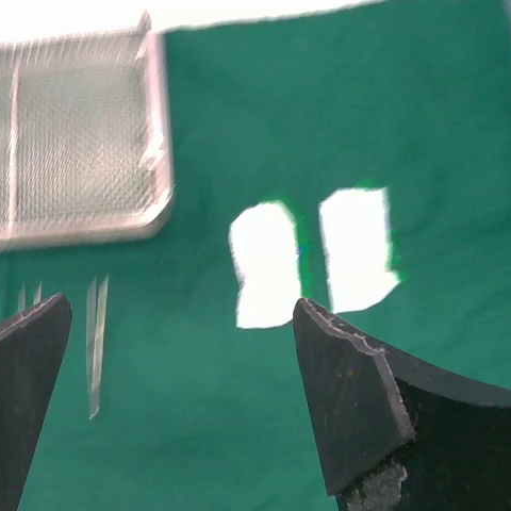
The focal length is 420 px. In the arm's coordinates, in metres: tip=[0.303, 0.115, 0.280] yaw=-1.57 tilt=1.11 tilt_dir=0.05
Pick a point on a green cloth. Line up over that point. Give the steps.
Green cloth: pixel (394, 95)
Where the gripper would land: (218, 339)
Offset right in the picture ≈ 0.193 m
Offset up in the picture ≈ 0.261 m
Picture right, in the arm's axes = (cos(yaw), sin(yaw)) = (cos(-1.57), sin(-1.57)) = (0.001, -1.000)
Picture up, in the arm's axes = (-sin(yaw), cos(yaw)) = (1.000, 0.001)
Move = offset right · picture right + offset up · picture up = 0.193 · (0.001, -1.000) + 0.261 · (1.000, 0.001) = (0.261, -0.193) m
Goal = tip + move = (0.303, 0.115) + (0.261, -0.193) = (0.564, -0.078) m
Length of the move = √(0.261² + (-0.193)²) = 0.325 m
Lined up to begin with (within 0.02 m)? 0.325 ≥ 0.02, so no
